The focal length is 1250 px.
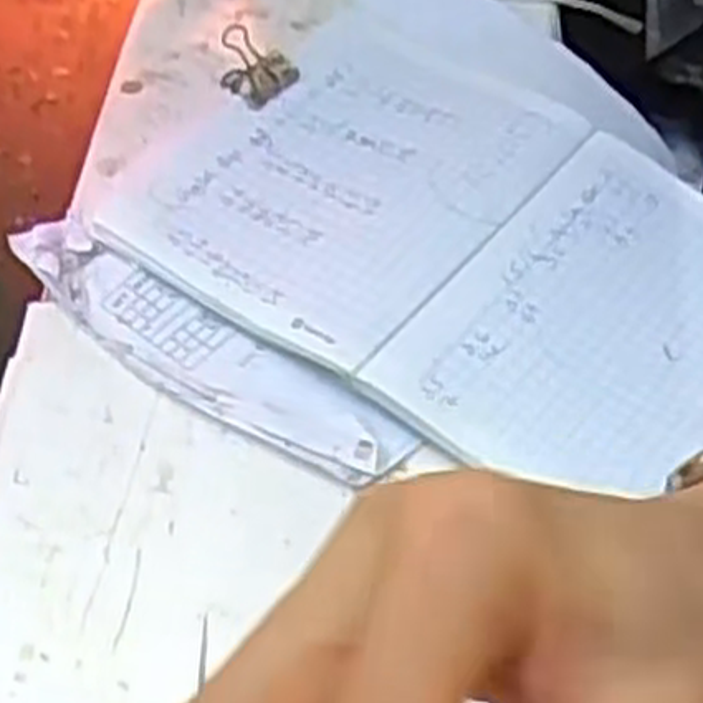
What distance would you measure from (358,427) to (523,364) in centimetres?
7.9

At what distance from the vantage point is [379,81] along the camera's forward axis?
2.179 feet

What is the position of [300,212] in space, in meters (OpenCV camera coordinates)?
(-0.024, -0.065, 0.604)

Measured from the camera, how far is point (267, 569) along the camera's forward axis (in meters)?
0.50

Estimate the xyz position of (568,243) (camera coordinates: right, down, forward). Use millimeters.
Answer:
(102, -50, 592)

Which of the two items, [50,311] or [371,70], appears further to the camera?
[371,70]

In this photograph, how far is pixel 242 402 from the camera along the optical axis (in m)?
0.54

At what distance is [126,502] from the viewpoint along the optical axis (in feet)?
1.70

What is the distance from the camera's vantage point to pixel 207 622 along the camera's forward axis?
1.577 feet

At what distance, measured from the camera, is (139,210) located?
60.6cm

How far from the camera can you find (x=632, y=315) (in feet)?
1.88

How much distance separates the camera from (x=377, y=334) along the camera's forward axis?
0.55 meters

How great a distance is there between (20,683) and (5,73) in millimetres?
407

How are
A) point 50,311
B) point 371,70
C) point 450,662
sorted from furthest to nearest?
point 371,70, point 50,311, point 450,662

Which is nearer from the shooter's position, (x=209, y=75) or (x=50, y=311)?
(x=50, y=311)

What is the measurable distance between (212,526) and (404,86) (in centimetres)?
27.1

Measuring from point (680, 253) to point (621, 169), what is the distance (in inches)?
2.11

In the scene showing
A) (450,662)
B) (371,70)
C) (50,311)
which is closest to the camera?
(450,662)

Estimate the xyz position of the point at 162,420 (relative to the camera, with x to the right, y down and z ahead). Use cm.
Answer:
(-8.1, 3.0, 53.9)

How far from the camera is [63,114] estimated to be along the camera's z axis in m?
0.72

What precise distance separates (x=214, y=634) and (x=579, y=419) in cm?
18.1

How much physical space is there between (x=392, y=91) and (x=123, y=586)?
30.3 centimetres
